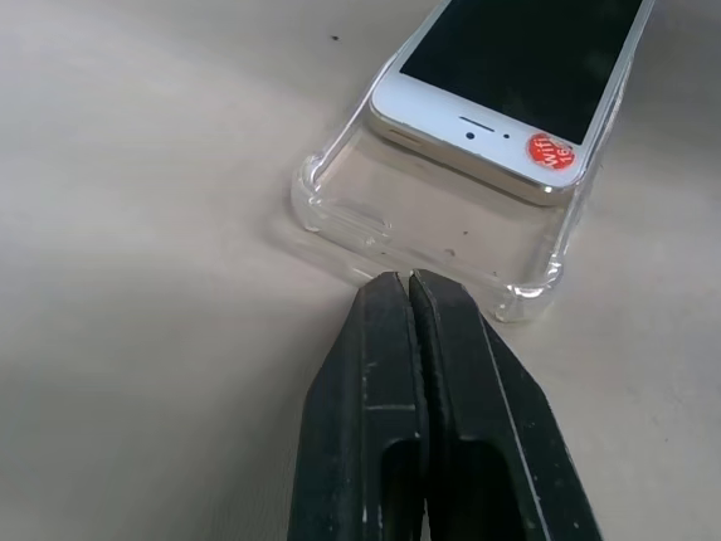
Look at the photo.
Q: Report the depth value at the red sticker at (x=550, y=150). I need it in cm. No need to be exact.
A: 12 cm.
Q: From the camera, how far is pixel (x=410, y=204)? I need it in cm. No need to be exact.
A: 12 cm.
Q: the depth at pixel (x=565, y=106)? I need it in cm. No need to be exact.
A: 12 cm.
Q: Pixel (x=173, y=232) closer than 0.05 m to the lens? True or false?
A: False.
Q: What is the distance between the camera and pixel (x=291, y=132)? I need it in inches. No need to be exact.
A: 5 in.
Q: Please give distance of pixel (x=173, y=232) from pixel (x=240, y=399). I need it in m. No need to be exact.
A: 0.04 m.
